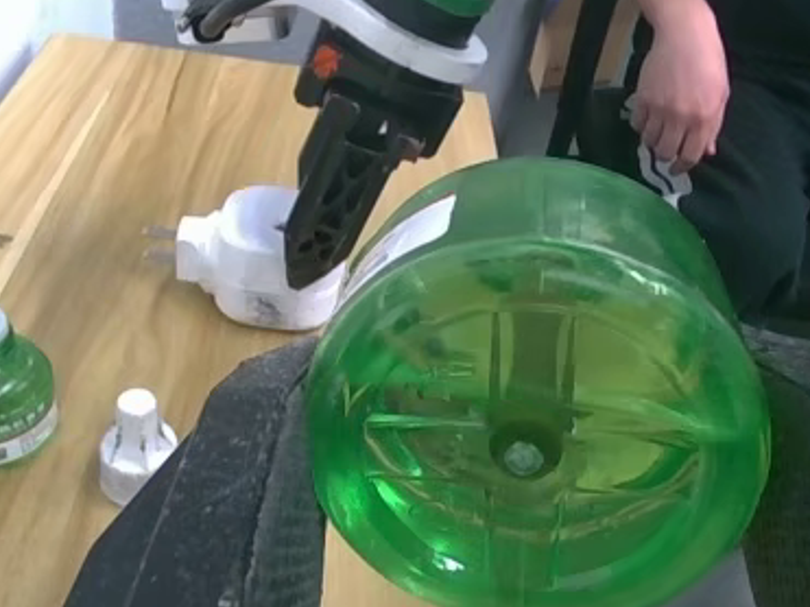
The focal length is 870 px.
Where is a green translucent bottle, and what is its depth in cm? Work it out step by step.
Location: (538, 426)
Opposite edges: (308, 393), (760, 393)
Size in the image = 760 - 308 = 452 px
Actual size ~ 4.3 cm
Distance from the camera = focal length * actual size / size in the image = 870 * 4.3 / 452 = 8.3 cm
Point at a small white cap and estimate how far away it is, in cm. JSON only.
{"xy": [140, 442], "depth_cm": 27.8}
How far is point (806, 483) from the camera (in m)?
0.07
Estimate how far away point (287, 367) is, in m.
0.09
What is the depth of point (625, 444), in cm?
8.3
